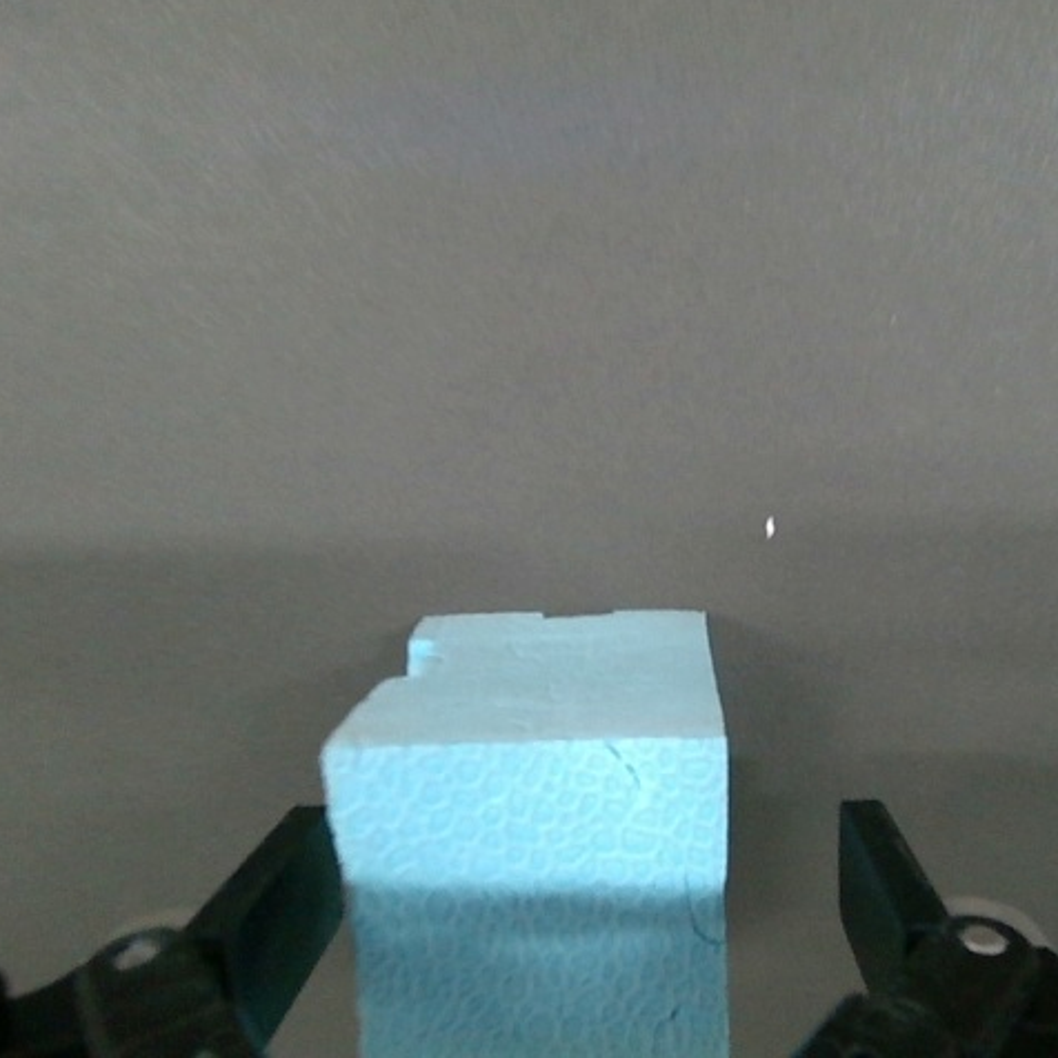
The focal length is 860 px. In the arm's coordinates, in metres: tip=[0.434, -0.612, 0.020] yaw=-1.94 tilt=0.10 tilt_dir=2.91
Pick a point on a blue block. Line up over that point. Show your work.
Blue block: at (532, 845)
Going straight down, the gripper lands at: (593, 859)
Gap right in the picture ~ -0.007 m
Gap up in the picture ~ 0.022 m
Picture right, in the arm's axes = (cos(yaw), sin(yaw)) = (cos(-1.94), sin(-1.94)) = (-0.361, -0.933)
Picture up, in the arm's axes = (-sin(yaw), cos(yaw)) = (0.933, -0.361)
Move = gap right * picture right + gap up * picture up = -0.007 * (-0.361, -0.933) + 0.022 * (0.933, -0.361) = (0.023, -0.001) m
Goal = tip + move = (0.434, -0.612) + (0.023, -0.001) = (0.457, -0.613) m
Distance to move = sqrt(0.023**2 + (-0.001)**2) = 0.023 m
Lined up already (within 0.02 m)? 0.023 >= 0.02, so no
